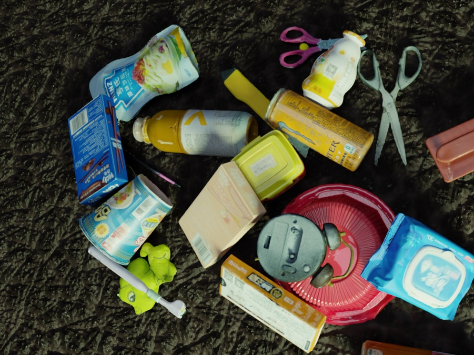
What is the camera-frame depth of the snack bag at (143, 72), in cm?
78.2
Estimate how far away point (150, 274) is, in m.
0.714
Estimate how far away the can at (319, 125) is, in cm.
66.7
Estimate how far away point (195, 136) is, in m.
0.688
